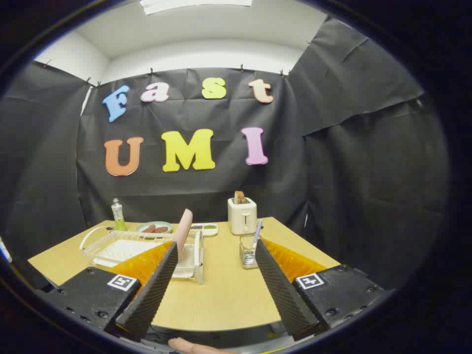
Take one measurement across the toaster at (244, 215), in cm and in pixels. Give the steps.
Physical size ≈ 13.6 cm
Edge pixels: (228, 216), (257, 215)
Size in pixels = √((257 − 228)² + (216 − 215)²) = 29 px
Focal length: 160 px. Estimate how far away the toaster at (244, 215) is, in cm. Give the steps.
Depth = focal length × physical size ÷ size in pixels = 160 × 13.6 ÷ 29 = 75.0 cm
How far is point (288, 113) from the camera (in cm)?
108.0
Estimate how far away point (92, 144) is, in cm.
94.4
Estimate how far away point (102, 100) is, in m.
0.933
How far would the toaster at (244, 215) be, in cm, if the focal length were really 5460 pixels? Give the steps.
Depth = focal length × physical size ÷ size in pixels = 5460 × 13.6 ÷ 29 = 2560.6 cm
